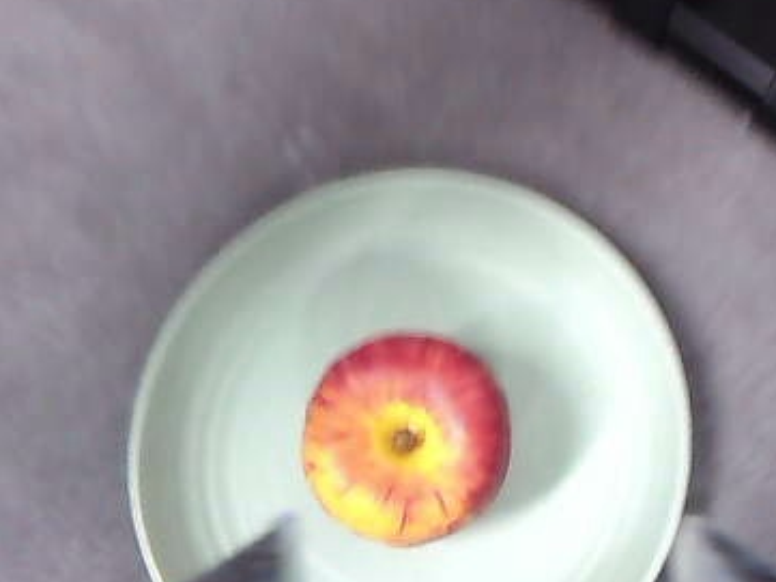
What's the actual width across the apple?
Approximately 0.064 m
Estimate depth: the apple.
Approximately 0.297 m
